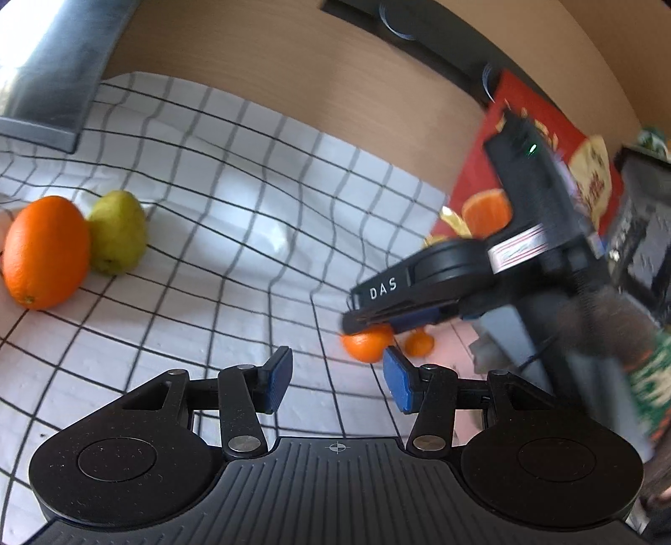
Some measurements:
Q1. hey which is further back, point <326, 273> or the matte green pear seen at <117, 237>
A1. Point <326, 273>.

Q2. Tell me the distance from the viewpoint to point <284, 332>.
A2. 10.4 inches.

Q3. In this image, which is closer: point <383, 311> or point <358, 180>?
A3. Point <383, 311>.

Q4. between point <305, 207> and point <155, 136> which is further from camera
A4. Point <305, 207>.

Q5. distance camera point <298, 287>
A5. 12.6 inches.

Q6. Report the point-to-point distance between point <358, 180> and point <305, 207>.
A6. 3.1 inches.

